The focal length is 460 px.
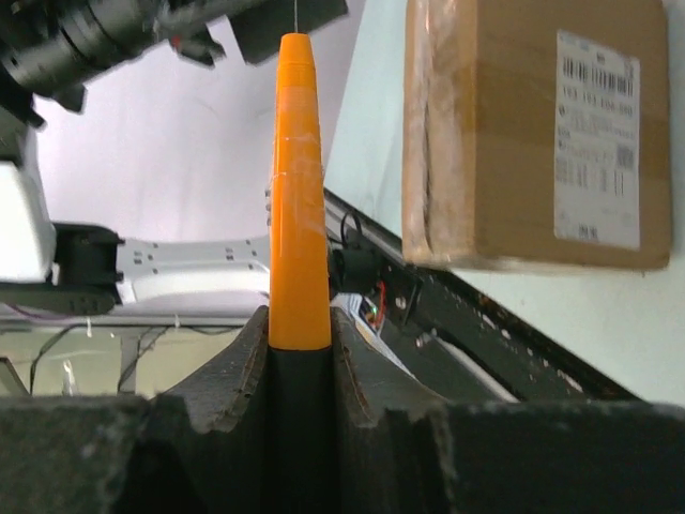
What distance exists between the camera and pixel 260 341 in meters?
0.11

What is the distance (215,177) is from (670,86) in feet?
2.17

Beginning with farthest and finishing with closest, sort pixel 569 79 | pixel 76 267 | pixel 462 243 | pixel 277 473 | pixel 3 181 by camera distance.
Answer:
pixel 76 267
pixel 3 181
pixel 569 79
pixel 462 243
pixel 277 473

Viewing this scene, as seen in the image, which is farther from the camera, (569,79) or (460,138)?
(569,79)

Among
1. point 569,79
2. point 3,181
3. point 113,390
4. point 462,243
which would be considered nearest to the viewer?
point 462,243

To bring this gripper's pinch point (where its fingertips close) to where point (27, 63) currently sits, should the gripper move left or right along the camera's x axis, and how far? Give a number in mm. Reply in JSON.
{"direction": "left", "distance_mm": 180}

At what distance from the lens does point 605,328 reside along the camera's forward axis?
37.2cm

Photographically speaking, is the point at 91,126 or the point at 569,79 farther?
the point at 91,126

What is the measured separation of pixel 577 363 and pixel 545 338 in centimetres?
3.6

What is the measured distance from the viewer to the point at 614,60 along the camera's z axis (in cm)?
31.9

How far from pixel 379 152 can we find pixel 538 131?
40.9 centimetres

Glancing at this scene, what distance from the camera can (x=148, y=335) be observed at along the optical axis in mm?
852

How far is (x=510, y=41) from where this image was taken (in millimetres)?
282

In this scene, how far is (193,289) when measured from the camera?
0.52 meters

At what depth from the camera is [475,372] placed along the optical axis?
0.48 metres

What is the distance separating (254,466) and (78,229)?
1.632 ft

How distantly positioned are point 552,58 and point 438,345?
1.070 ft

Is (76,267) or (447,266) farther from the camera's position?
(76,267)

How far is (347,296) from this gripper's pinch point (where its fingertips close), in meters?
0.58

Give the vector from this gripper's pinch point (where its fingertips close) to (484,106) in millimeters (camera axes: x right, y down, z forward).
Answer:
(94, -104, 123)

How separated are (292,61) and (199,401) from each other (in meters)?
0.11

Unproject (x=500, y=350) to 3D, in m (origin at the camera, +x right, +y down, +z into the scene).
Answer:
(0.151, 0.091, 0.459)

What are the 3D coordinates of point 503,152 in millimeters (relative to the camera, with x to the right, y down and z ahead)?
(93, -61, 275)

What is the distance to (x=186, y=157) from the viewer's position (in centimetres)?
78.2

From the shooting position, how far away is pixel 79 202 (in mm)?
735

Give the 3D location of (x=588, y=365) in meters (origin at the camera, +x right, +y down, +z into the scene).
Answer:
(0.200, 0.089, 0.393)

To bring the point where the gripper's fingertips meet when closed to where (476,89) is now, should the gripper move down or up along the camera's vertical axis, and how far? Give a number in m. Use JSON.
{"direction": "up", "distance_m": 0.114}
